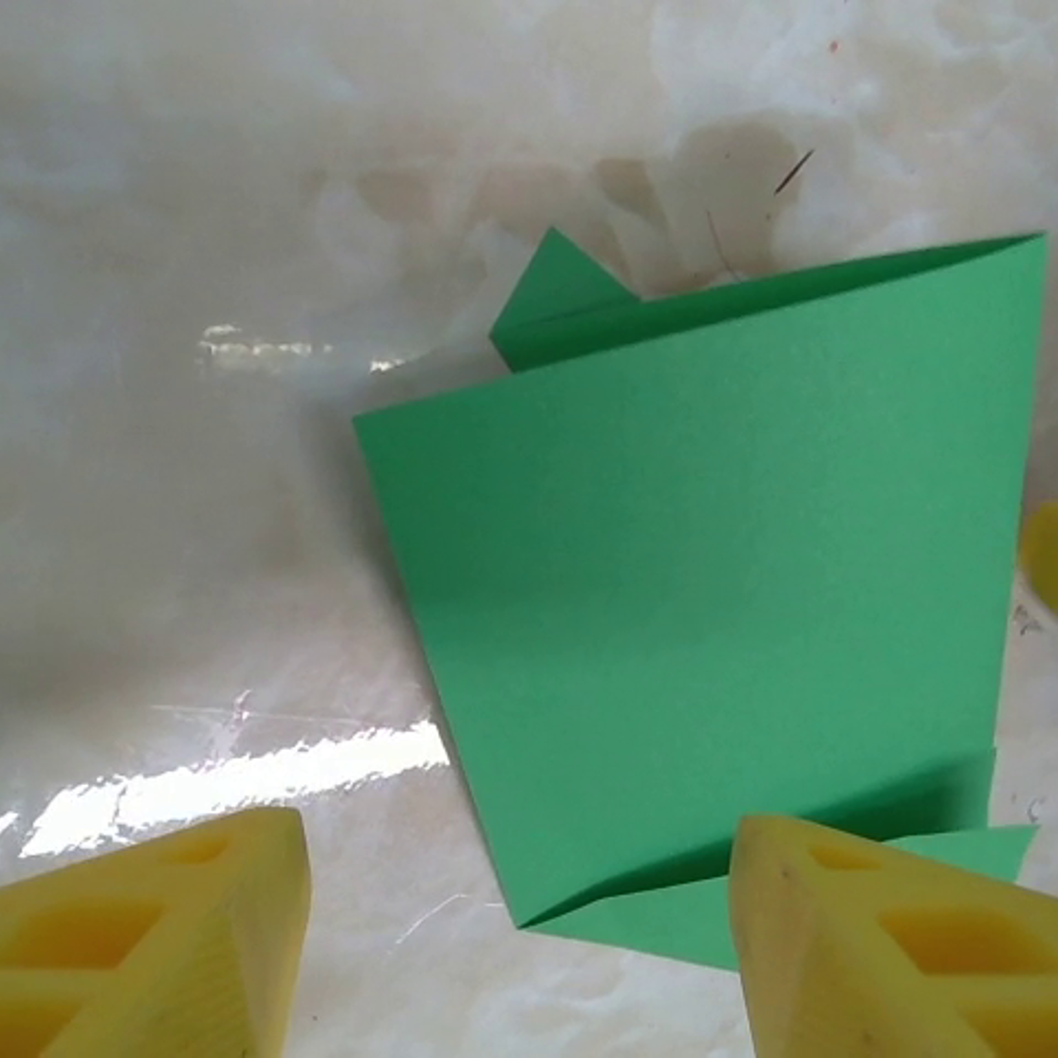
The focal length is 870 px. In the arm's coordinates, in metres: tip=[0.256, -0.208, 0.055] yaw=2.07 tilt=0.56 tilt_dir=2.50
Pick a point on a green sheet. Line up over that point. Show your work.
Green sheet: pixel (702, 549)
Spot straight below the gripper: (382, 709)
Offset right in the picture ≈ 0.039 m
Offset up in the picture ≈ 0.025 m
Picture right, in the arm's axes = (cos(yaw), sin(yaw)) = (cos(2.07), sin(2.07)) = (-0.479, 0.878)
Picture up, in the arm's axes = (-sin(yaw), cos(yaw)) = (-0.878, -0.479)
Move = offset right × picture right + offset up × picture up = 0.039 × (-0.479, 0.878) + 0.025 × (-0.878, -0.479) = (-0.041, 0.022) m
Goal = tip + move = (0.256, -0.208) + (-0.041, 0.022) = (0.215, -0.186) m
Length of the move = √((-0.041)² + 0.022²) = 0.047 m
Lined up already (within 0.02 m)? 0.047 ≥ 0.02, so no
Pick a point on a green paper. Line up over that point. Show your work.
Green paper: pixel (684, 920)
Spot straight below the gripper: (382, 709)
Offset right in the picture ≈ 0.055 m
Offset up in the picture ≈ -0.050 m
Picture right, in the arm's axes = (cos(yaw), sin(yaw)) = (cos(2.07), sin(2.07)) = (-0.479, 0.878)
Picture up, in the arm's axes = (-sin(yaw), cos(yaw)) = (-0.878, -0.479)
Move = offset right × picture right + offset up × picture up = 0.055 × (-0.479, 0.878) + (-0.050) × (-0.878, -0.479) = (0.018, 0.072) m
Goal = tip + move = (0.256, -0.208) + (0.018, 0.072) = (0.274, -0.136) m
Length of the move = √(0.018² + 0.072²) = 0.074 m
Lined up already (within 0.02 m)? 0.074 ≥ 0.02, so no
